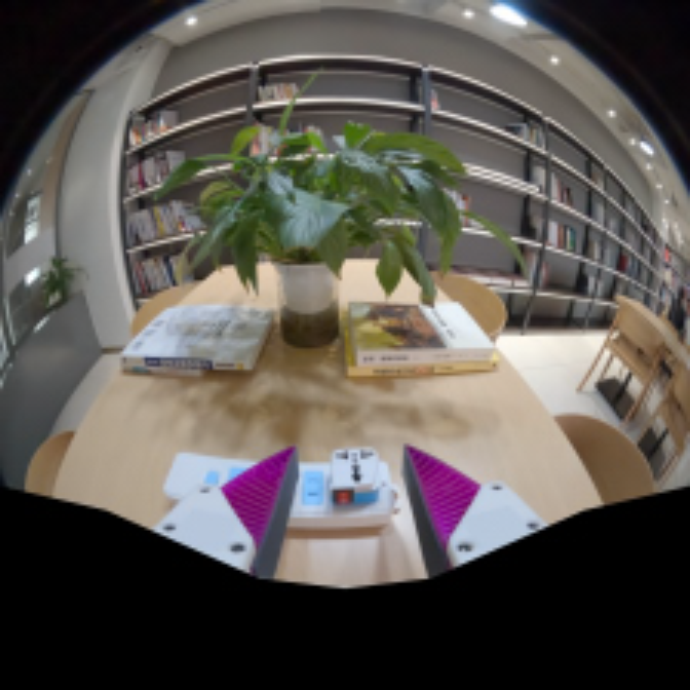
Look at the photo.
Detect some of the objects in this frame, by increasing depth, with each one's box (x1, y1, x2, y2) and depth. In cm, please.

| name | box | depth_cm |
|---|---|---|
| white power strip | [163, 453, 400, 530] | 17.4 |
| green potted plant | [157, 74, 524, 348] | 21.1 |
| book | [342, 317, 499, 379] | 34.7 |
| book | [348, 302, 496, 367] | 37.2 |
| glass vase | [274, 265, 339, 348] | 37.7 |
| book | [120, 305, 274, 373] | 37.8 |
| wooden chair | [129, 283, 197, 336] | 69.6 |
| wooden chair | [431, 271, 508, 342] | 77.0 |
| book | [530, 163, 545, 194] | 139.6 |

